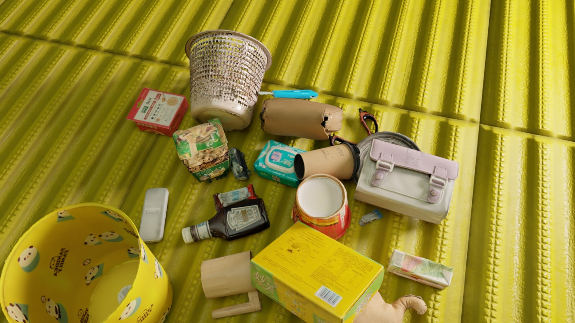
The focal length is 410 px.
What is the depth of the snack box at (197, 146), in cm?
100.2
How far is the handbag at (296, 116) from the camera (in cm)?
101.8
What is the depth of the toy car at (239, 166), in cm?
101.9
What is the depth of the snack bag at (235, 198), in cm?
98.1
